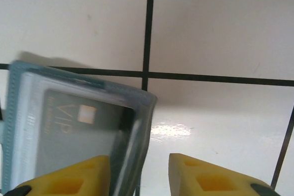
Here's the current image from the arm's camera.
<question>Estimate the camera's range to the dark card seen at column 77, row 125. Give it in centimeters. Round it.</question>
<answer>12 cm</answer>
